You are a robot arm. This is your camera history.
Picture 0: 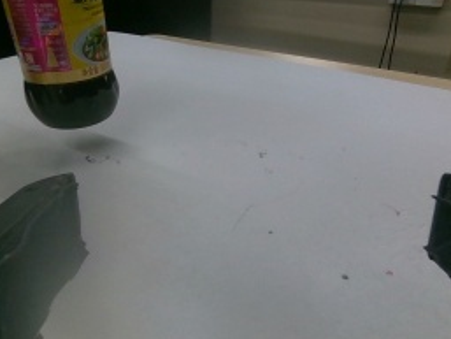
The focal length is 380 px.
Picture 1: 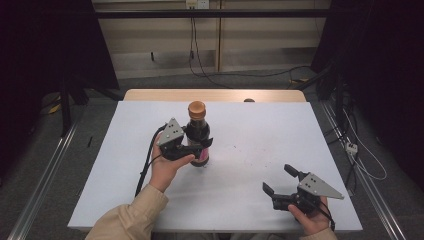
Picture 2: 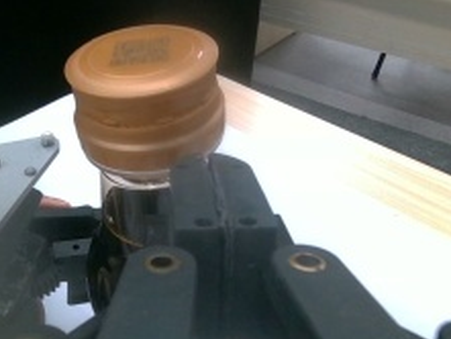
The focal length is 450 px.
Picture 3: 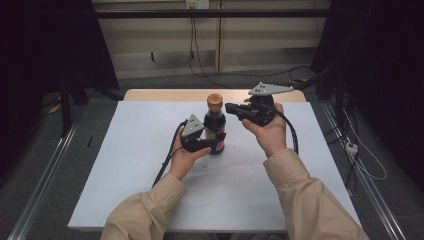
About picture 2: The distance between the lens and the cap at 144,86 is 10.8 cm.
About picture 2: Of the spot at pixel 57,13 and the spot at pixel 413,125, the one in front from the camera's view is the spot at pixel 57,13.
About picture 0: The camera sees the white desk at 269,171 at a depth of 27.4 cm.
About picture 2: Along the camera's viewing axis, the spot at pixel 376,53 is 199.0 cm out.
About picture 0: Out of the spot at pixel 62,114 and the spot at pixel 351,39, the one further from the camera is the spot at pixel 351,39.
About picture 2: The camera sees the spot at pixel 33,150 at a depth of 14.2 cm.
